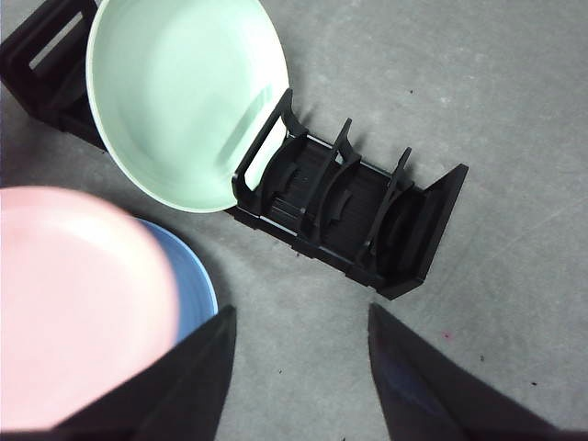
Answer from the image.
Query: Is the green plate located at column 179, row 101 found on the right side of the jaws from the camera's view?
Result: No
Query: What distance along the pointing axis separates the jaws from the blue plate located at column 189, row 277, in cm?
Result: 21.4 centimetres
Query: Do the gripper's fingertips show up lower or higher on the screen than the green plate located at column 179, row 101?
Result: Lower
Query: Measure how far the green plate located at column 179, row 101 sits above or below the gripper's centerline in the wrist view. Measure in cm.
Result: 3.8 centimetres up
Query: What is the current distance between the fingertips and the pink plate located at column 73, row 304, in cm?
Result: 23.4 centimetres
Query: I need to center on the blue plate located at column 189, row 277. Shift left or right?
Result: Left
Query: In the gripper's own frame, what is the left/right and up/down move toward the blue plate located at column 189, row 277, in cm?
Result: 9.7 centimetres left, then 10.5 centimetres down
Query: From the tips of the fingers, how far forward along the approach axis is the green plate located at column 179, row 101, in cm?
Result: 26.0 centimetres
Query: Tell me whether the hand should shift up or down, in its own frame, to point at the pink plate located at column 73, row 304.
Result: Down
